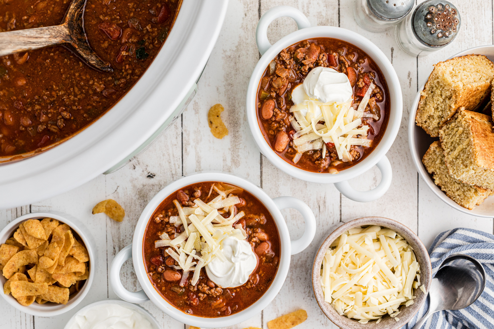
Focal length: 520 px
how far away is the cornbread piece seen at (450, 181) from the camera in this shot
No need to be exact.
451mm
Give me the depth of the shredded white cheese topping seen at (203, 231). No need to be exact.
420mm
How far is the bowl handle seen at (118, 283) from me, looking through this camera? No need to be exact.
426mm
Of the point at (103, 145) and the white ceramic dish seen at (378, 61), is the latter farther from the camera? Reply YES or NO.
YES
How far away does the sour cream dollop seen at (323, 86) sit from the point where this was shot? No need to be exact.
402mm
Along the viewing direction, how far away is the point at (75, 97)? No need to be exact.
384mm
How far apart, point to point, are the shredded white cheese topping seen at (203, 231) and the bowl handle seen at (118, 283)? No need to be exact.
83mm
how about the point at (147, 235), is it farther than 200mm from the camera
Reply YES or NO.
YES
